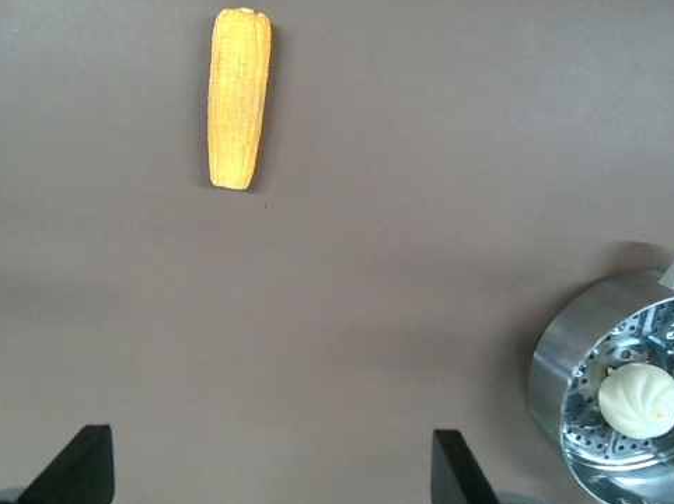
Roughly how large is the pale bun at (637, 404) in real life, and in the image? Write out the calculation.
Physical span ≈ 7.8 cm
Edges: (614, 428), (667, 374)
Span in the image = sqrt((667 - 614)^2 + (428 - 374)^2) = 76 px
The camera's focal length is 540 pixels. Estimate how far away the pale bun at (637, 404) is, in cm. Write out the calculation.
Distance from the camera = focal length * physical span / span in the image = 540 * 7.8 / 76 = 55.4 cm
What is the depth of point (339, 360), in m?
0.57
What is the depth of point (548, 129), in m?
0.53
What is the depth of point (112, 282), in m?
0.54
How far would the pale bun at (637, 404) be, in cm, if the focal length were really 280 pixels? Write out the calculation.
Distance from the camera = focal length * physical span / span in the image = 280 * 7.8 / 76 = 28.7 cm
